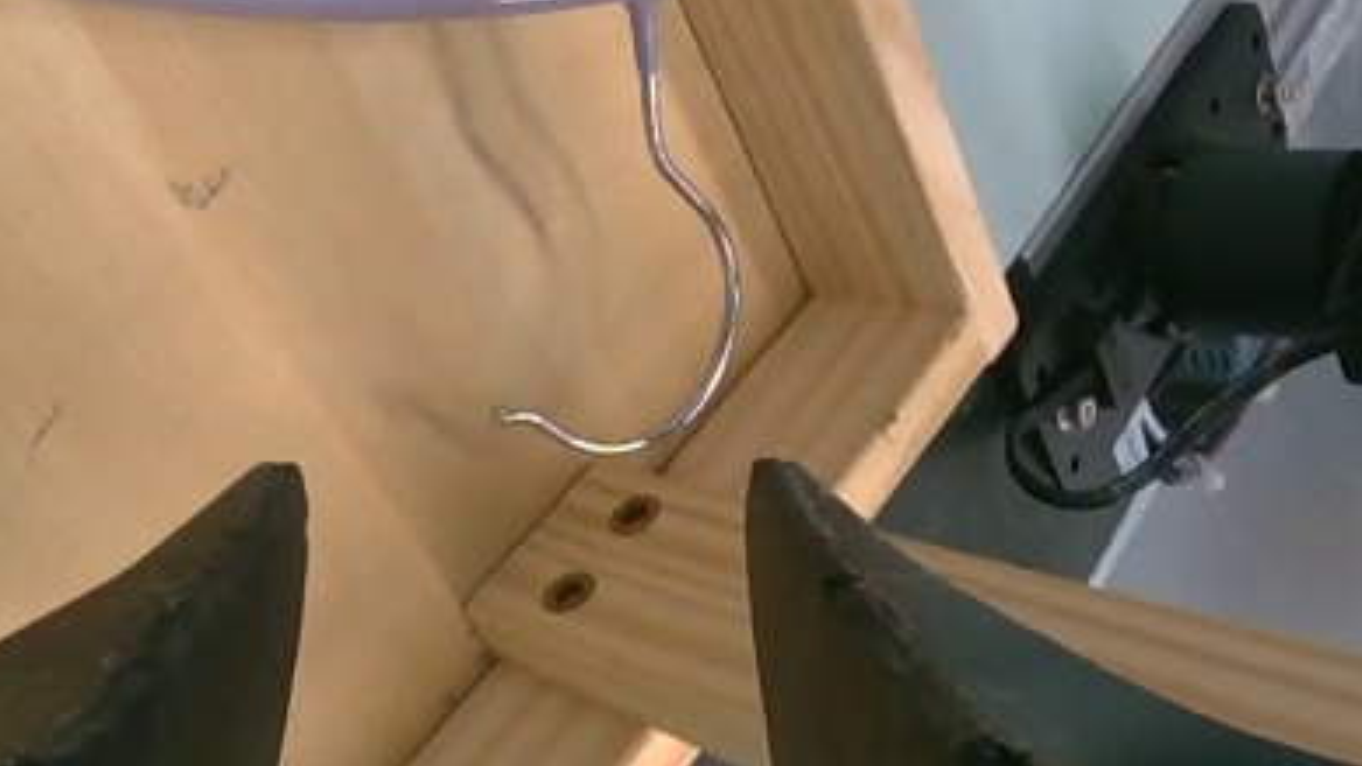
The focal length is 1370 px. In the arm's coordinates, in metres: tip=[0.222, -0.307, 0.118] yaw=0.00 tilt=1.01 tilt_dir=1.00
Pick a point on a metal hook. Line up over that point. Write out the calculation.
Metal hook: pixel (642, 8)
Spot straight below the gripper: (114, 398)
Offset right in the picture ≈ 0.101 m
Offset up in the picture ≈ 0.071 m
Picture right, in the arm's axes = (cos(yaw), sin(yaw)) = (cos(0.00), sin(0.00)) = (1.000, 0.000)
Picture up, in the arm's axes = (-sin(yaw), cos(yaw)) = (0.000, 1.000)
Move = offset right · picture right + offset up · picture up = 0.101 · (1.000, 0.000) + 0.071 · (0.000, 1.000) = (0.101, 0.071) m
Goal = tip + move = (0.222, -0.307) + (0.101, 0.071) = (0.323, -0.236) m
Length of the move = √(0.101² + 0.071²) = 0.123 m
Lined up already (within 0.02 m)? 0.123 ≥ 0.02, so no
